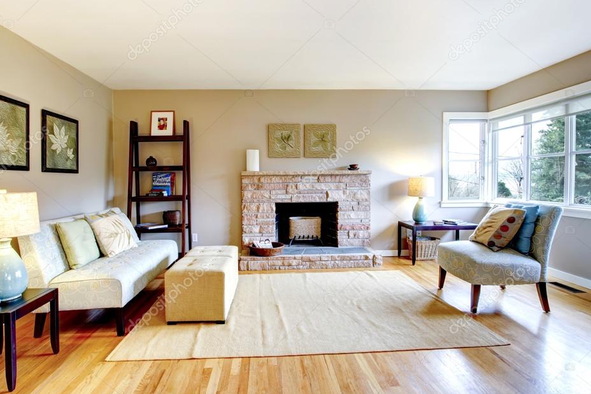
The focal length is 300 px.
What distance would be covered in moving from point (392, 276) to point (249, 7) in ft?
10.2

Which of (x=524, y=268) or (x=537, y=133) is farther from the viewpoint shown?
(x=537, y=133)

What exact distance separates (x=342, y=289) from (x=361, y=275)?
555 mm

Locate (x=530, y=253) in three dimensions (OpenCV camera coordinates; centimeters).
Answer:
(209, 50, 269)

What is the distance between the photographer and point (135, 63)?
3.39 meters

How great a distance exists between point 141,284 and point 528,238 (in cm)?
341

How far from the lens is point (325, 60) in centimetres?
338

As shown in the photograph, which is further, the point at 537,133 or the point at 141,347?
the point at 537,133

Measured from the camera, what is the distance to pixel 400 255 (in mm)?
4548

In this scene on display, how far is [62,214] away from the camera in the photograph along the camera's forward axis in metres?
3.25

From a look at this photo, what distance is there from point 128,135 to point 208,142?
3.74 ft

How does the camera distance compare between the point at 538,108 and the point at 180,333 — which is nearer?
the point at 180,333

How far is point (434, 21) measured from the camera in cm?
258

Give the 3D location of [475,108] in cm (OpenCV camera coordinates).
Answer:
(271, -133, 456)

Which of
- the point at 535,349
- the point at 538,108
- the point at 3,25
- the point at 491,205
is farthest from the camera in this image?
the point at 491,205

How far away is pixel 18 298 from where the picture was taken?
1.86 meters

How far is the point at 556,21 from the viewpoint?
2.57 metres

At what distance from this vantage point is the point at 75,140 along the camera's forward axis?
350cm

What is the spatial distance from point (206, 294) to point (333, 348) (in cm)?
104

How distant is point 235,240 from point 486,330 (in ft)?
10.5

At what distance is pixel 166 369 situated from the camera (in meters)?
1.83

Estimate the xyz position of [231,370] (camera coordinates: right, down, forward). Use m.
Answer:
(-0.38, 1.04, 1.82)

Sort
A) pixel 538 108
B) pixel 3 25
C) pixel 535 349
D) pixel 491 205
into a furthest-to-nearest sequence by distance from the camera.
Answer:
pixel 491 205, pixel 538 108, pixel 3 25, pixel 535 349
